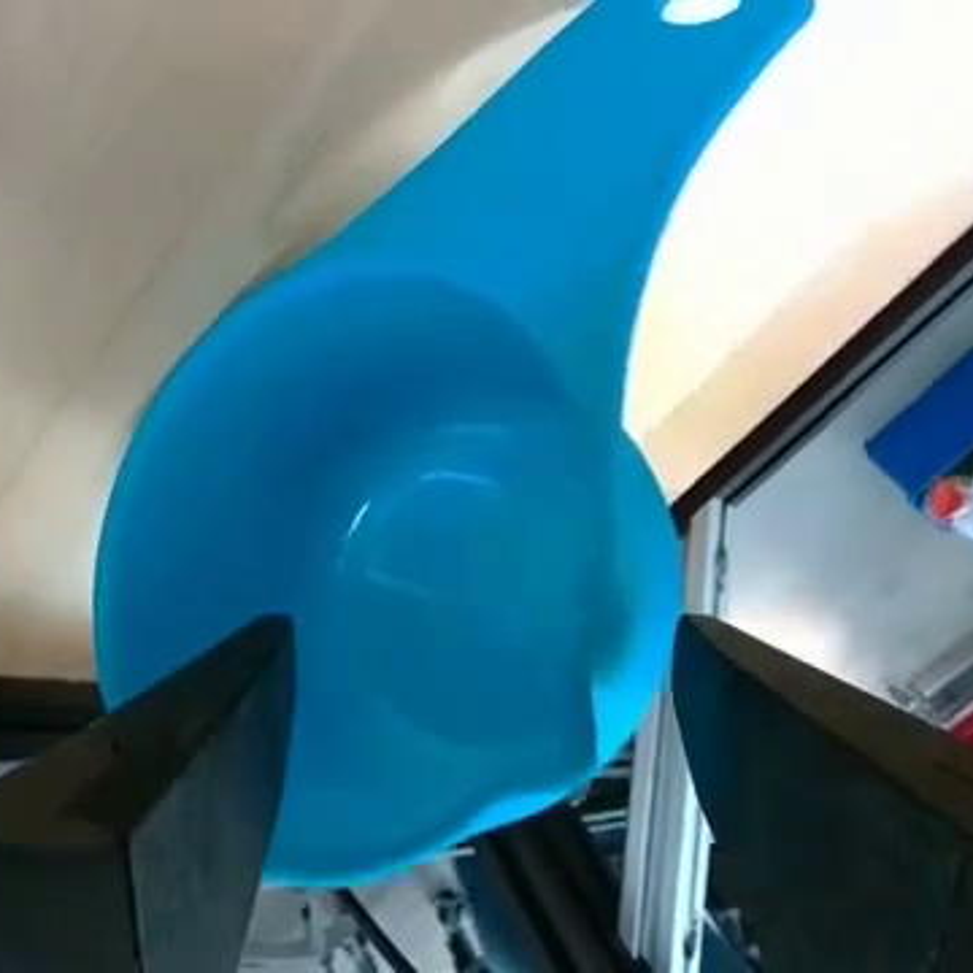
If I want a cropped picture showing the handle without the light blue cup, should I cut from the right or left side?
Answer:
left
If the photo were cut vertically halfway between the handle and the light blue cup, would the handle be on the left or right piece?
Answer:
right
